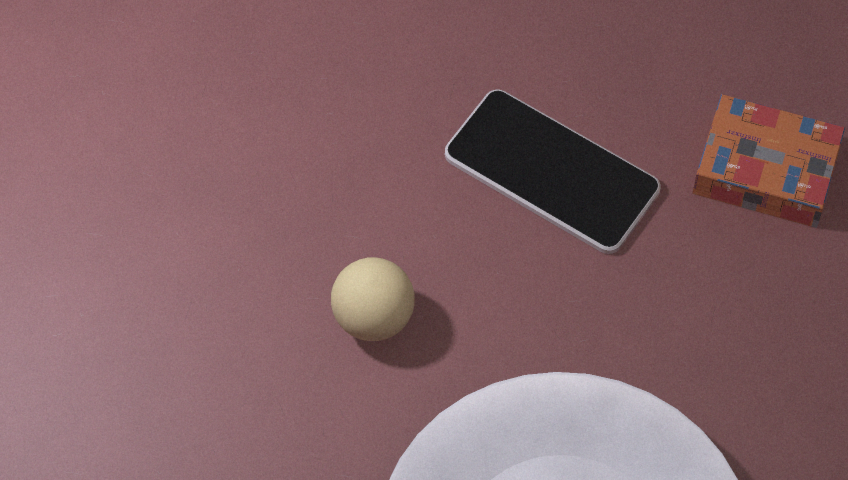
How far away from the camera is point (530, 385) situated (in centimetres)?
145.2

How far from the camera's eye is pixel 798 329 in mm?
1495

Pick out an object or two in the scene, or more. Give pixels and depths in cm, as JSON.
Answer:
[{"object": "ball", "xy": [372, 299], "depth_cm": 144.7}, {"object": "box", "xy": [768, 160], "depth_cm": 152.7}]

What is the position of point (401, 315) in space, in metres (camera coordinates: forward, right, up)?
(1.458, -0.015, -0.050)

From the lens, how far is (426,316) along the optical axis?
1.501 m

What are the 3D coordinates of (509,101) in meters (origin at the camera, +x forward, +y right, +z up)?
(1.575, 0.062, 0.100)

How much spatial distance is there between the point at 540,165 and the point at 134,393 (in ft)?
1.075

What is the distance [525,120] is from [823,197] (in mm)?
218

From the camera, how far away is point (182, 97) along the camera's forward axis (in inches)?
62.49

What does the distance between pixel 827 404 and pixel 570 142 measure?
0.261 meters

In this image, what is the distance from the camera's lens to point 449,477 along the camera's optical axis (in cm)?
143.2

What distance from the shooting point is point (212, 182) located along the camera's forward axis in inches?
61.13

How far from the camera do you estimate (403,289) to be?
145.8 centimetres

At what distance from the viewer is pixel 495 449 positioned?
1.444 meters

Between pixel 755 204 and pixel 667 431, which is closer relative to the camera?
pixel 667 431

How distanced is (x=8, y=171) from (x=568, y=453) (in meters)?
0.450

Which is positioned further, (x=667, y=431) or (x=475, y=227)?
(x=475, y=227)
